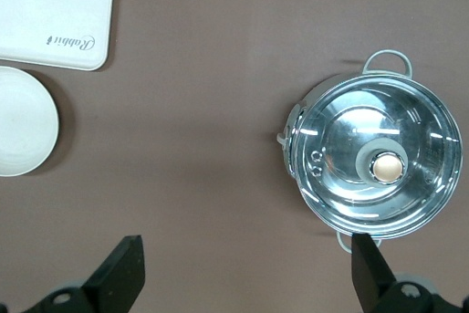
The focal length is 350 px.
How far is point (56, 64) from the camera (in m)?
0.635
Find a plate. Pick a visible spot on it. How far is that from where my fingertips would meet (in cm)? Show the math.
Where the fingertips would meet: at (248, 240), depth ≈ 16.4 cm
Plate: at (16, 108), depth ≈ 64.1 cm
Ahead = object depth - fingertip depth = 64.1 - 16.4 = 47.7 cm
Right of the fingertips ≈ -45.5 cm
Down from the fingertips ≈ -6.7 cm
Distance = √(ahead² + right² + down²) = √(47.7² + (-45.5)² + (-6.7)²) = 66.3 cm
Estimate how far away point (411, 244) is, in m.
0.648
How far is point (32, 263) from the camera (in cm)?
67.3
